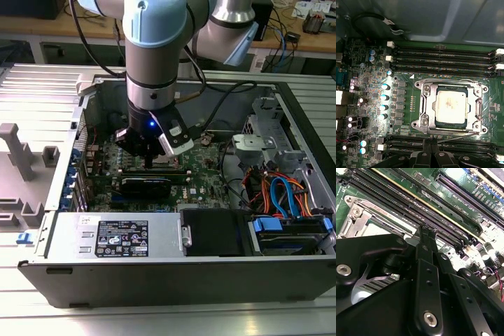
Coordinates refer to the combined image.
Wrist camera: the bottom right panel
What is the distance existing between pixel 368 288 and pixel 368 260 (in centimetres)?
16.3

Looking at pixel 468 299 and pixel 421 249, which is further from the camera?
pixel 421 249

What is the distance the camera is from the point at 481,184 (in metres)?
0.156

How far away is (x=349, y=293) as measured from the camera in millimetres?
75

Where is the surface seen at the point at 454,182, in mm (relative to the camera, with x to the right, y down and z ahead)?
(30, -61, 147)

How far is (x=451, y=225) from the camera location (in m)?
0.178

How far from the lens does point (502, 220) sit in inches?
6.60

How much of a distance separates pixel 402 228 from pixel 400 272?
0.261 feet

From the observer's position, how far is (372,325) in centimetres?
6.1

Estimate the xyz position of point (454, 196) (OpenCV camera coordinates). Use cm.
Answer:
(3.4, -5.4, 16.3)

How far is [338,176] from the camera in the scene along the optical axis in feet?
0.446

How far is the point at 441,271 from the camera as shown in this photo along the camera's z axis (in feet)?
0.361

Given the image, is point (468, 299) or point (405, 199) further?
point (405, 199)

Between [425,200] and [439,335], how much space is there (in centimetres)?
10.3

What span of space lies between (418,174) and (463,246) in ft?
0.286

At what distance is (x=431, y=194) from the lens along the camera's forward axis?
157 mm

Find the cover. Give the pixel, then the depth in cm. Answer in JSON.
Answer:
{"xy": [357, 222], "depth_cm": 17.1}

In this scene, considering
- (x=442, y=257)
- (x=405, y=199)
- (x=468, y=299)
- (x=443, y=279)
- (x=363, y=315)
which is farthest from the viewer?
(x=405, y=199)
